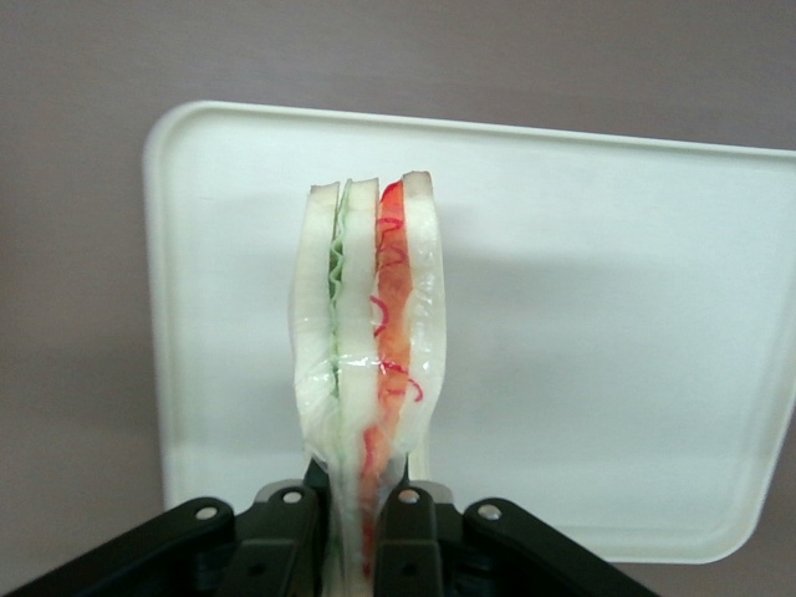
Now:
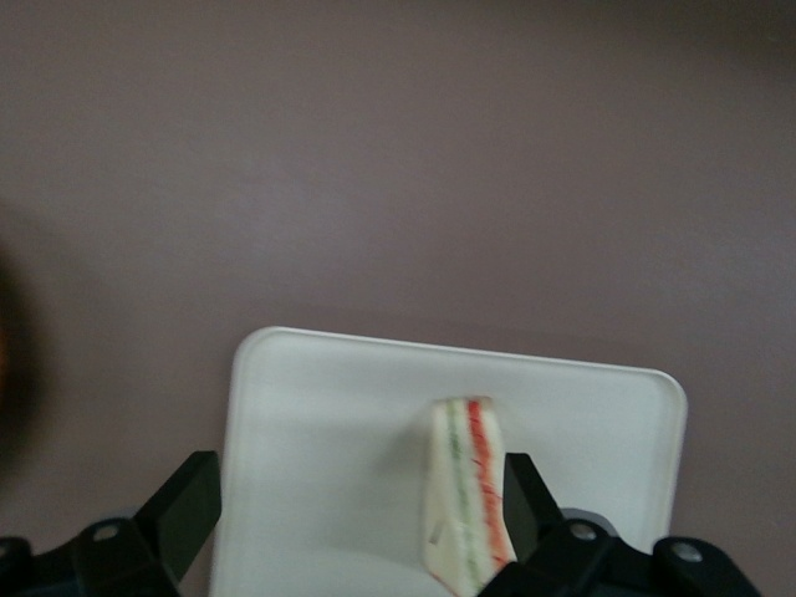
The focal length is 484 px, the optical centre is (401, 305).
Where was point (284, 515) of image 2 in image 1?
[257, 387]
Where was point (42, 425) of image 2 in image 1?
out of view
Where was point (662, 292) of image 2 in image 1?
out of view
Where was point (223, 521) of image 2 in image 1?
[175, 397]
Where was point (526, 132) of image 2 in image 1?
out of view
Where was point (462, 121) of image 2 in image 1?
out of view
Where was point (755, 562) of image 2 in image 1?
out of view
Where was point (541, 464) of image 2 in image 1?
[620, 308]
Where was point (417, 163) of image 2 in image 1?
out of view
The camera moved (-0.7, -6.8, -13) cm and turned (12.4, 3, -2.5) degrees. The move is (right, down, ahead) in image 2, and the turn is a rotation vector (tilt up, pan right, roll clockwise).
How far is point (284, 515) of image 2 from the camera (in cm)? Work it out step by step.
Match in image 1: (257, 387)
Lens distortion: small
Corrected for the turn = (257, 387) rotated by (-12.4, -3, 2.5) degrees = (213, 496)
Parallax in x = 213 − 284 = -71 px
Pixels from centre = 213 − 401 = -188 px
Depth = (focal length × move right − pixels from centre × move ahead) / parallax = (484 × (-0.7) − (-188) × (-13)) / (-71) = (-338.8 − 2444) / (-71) = -2782.8 / (-71) = 39.2 cm
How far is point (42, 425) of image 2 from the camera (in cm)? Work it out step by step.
Match in image 1: out of view, so can't triangulate
Depth ≈ 37.7 cm
